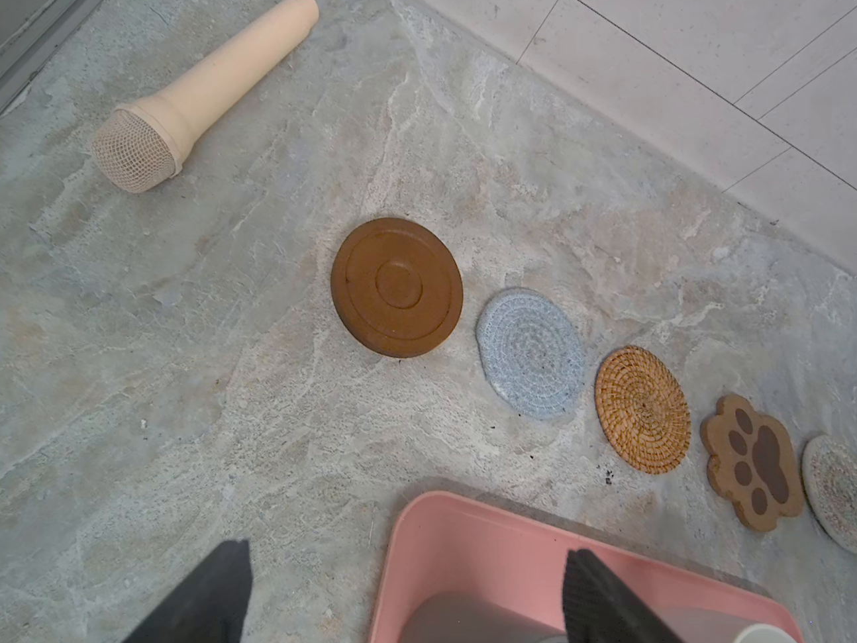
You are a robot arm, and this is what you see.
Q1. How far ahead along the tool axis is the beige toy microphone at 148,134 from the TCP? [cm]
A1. 23.6 centimeters.

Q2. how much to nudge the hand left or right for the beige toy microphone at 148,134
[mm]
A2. 168 millimeters to the left.

